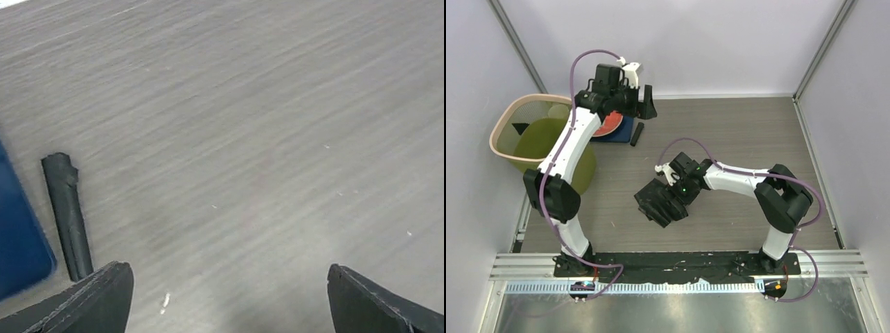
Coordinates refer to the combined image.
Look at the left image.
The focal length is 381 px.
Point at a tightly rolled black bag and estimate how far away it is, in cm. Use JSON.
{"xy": [68, 216], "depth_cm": 35.8}
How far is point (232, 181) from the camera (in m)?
0.417
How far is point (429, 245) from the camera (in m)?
0.484
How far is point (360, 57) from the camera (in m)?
0.468
